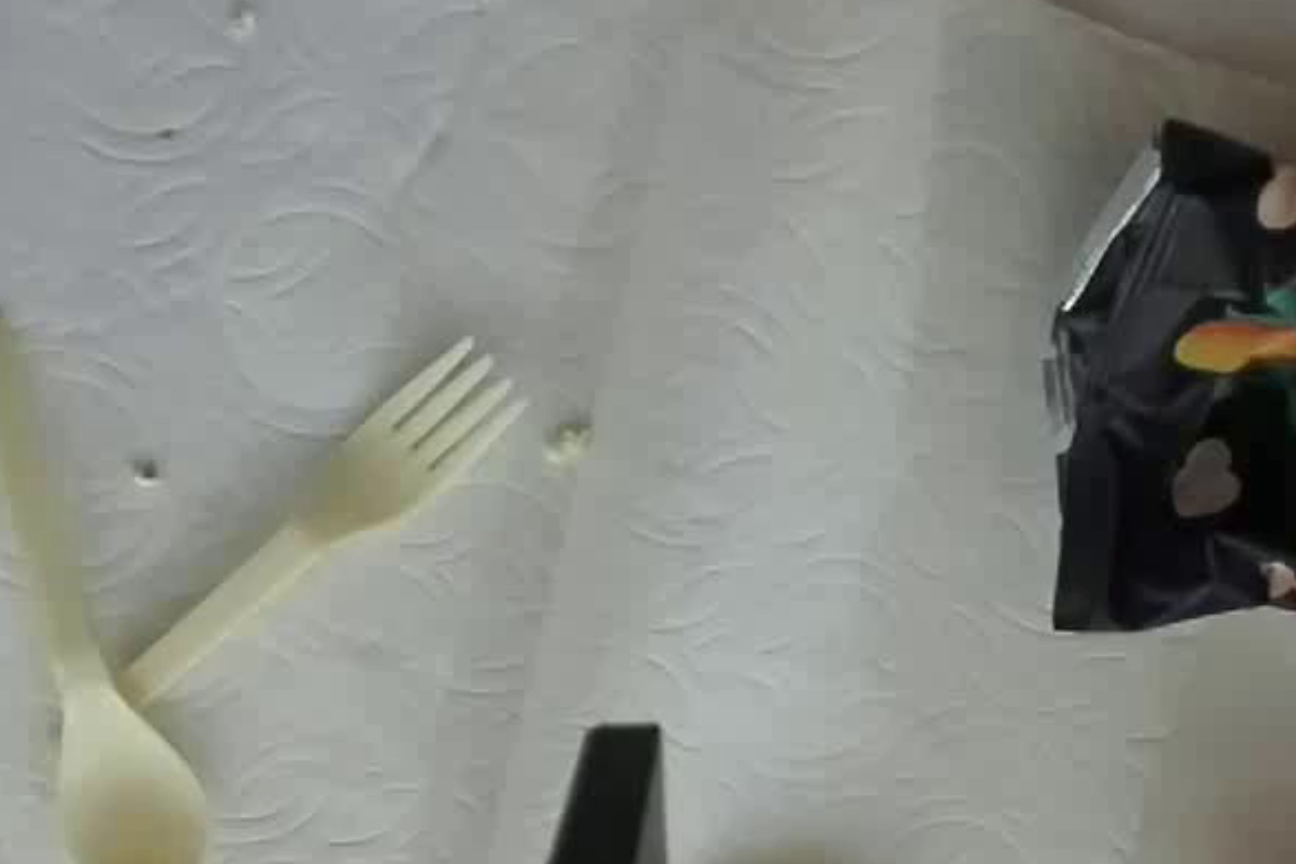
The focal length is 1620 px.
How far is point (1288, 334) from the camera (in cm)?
35.5
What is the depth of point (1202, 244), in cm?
34.2
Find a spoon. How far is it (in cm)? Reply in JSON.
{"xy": [136, 812], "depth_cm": 40.1}
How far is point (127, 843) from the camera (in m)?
0.40
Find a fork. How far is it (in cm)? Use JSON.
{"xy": [441, 420], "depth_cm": 39.1}
